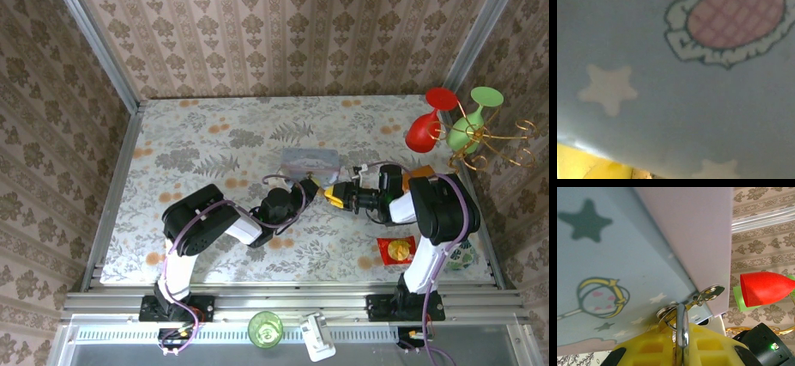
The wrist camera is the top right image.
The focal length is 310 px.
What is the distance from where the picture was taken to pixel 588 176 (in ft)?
0.334

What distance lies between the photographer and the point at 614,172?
10.4 centimetres

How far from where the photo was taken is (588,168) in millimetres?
102

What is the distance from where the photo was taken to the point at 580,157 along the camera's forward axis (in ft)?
0.344

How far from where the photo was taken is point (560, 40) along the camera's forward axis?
1.93 inches
